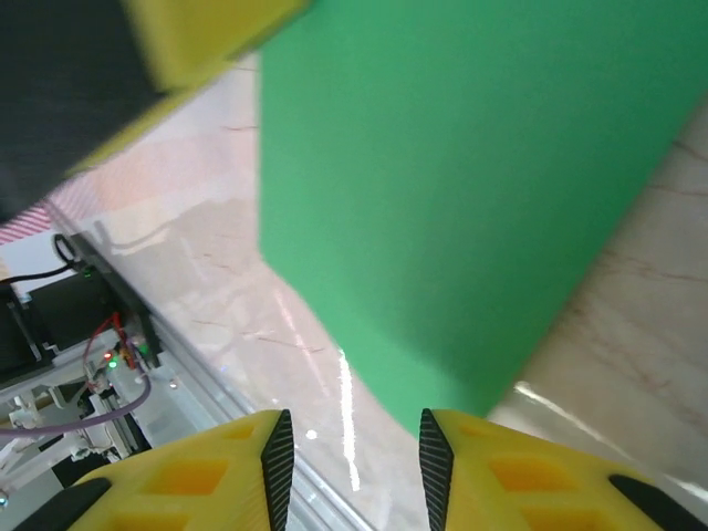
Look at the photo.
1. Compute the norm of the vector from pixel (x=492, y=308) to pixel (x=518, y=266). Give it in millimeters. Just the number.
12
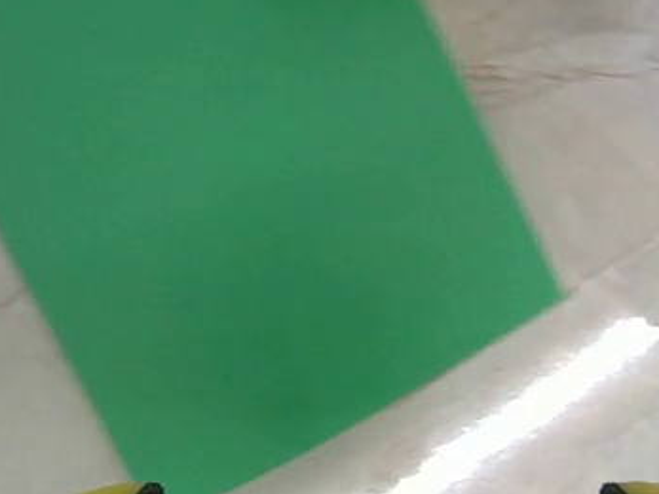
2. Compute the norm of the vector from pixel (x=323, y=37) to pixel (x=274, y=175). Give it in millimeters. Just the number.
28
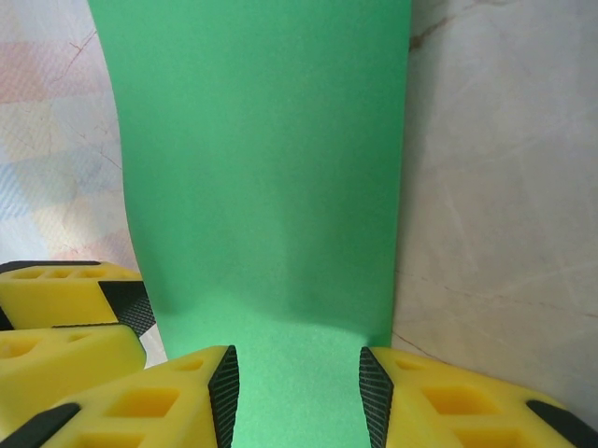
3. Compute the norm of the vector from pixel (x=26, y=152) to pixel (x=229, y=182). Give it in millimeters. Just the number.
203
